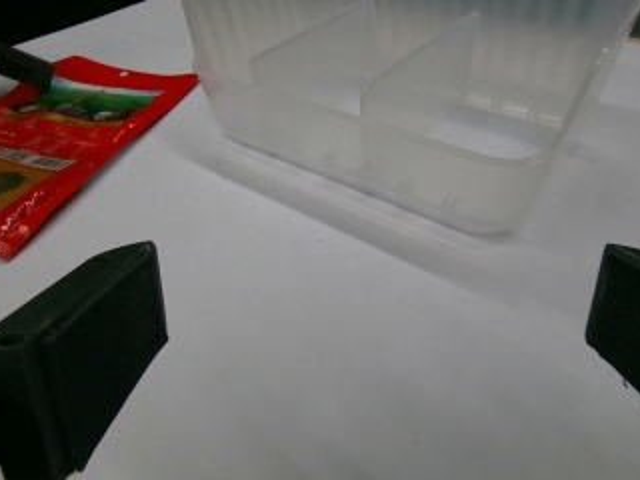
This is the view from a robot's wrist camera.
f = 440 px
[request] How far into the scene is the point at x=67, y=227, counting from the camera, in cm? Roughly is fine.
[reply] 25 cm.
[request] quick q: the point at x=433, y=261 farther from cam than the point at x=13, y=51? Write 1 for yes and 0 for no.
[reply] 0
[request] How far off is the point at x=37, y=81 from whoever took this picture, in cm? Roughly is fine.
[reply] 37 cm.
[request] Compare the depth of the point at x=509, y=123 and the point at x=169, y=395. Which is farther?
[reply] The point at x=509, y=123.
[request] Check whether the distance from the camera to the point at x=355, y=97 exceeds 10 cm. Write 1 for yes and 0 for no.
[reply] 1
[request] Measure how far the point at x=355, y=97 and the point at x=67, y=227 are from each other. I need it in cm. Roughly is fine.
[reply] 21 cm.
